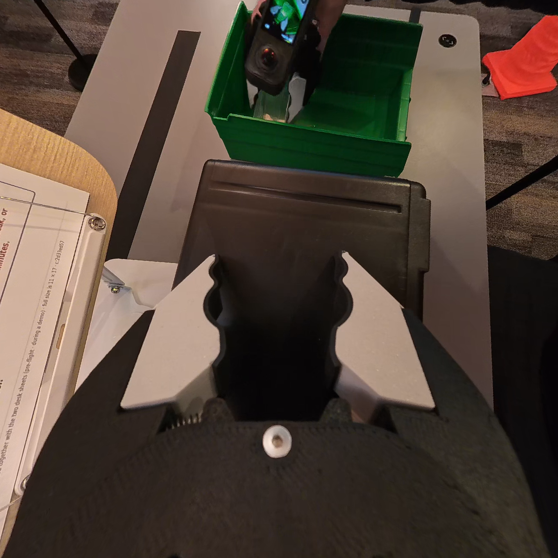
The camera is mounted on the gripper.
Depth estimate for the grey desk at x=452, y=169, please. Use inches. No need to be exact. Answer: About 16 inches
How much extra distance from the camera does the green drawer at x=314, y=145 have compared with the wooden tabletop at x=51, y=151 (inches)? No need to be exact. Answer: About 5 inches
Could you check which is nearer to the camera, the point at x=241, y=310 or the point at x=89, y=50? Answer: The point at x=241, y=310
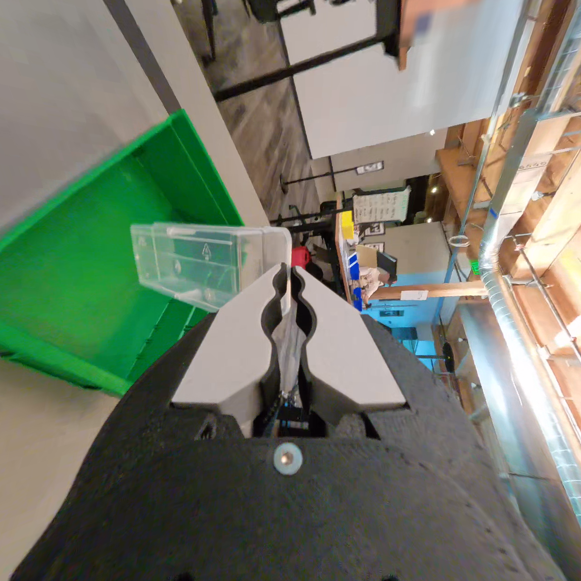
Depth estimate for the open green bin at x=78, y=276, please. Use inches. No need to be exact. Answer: About 11 inches
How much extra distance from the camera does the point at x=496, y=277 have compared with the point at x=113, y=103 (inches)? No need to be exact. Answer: About 132 inches
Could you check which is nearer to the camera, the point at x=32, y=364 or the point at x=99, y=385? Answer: The point at x=32, y=364
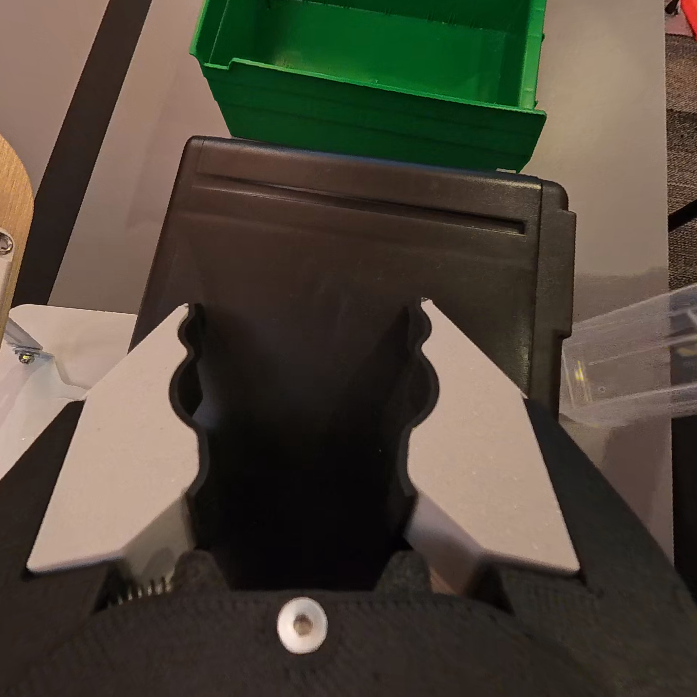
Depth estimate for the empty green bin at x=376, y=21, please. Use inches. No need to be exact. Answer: About 18 inches
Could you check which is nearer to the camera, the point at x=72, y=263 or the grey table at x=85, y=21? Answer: The point at x=72, y=263
